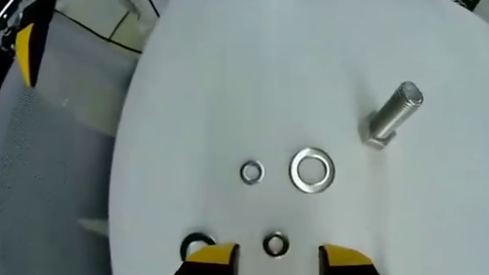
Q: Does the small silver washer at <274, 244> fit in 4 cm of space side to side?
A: Yes.
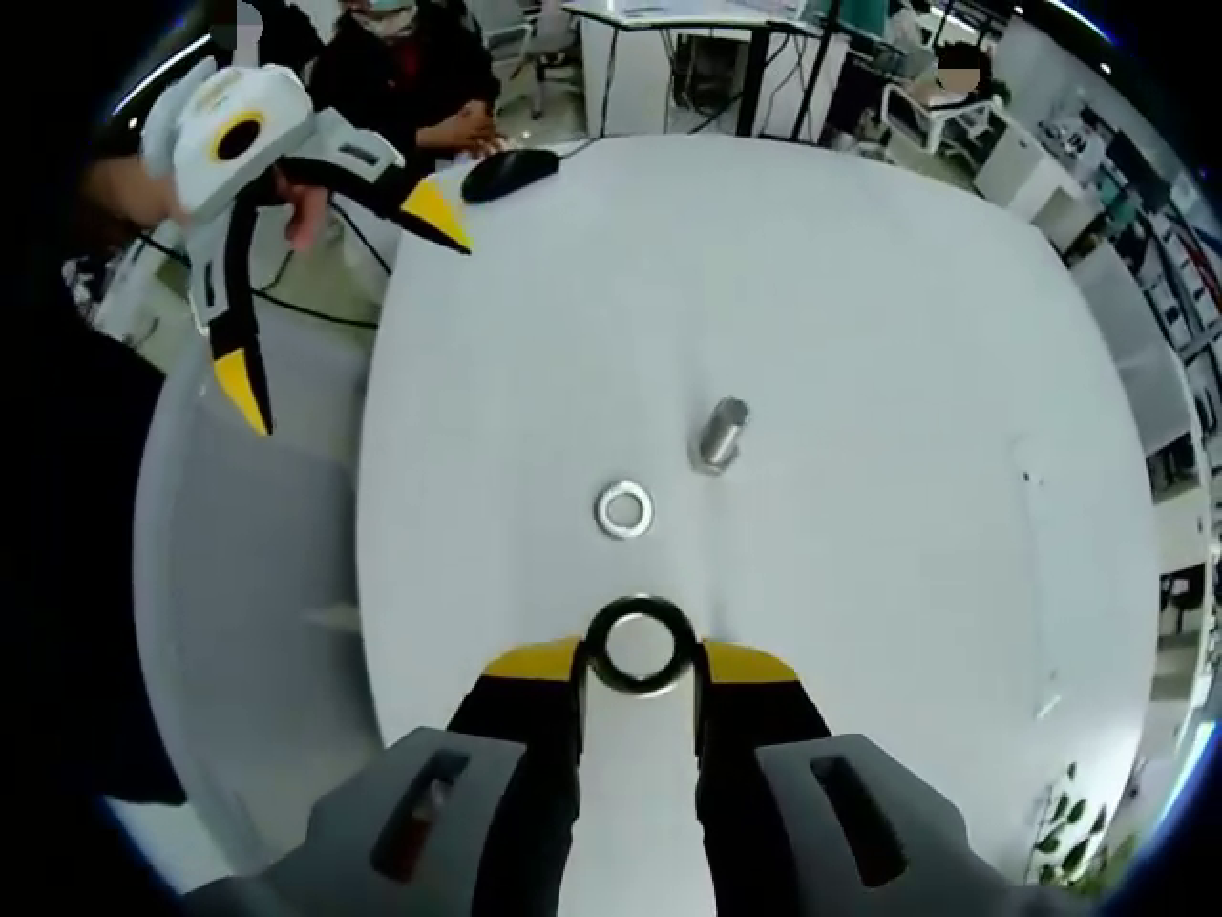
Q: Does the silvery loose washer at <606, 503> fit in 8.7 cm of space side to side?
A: Yes.
